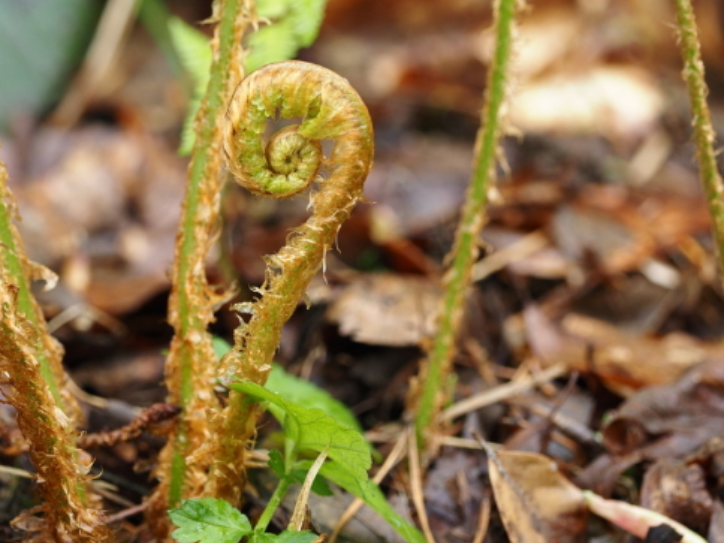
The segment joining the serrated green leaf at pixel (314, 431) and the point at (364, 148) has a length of 0.067 metres.
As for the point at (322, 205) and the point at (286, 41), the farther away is the point at (286, 41).
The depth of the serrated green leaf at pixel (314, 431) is 0.265 metres.
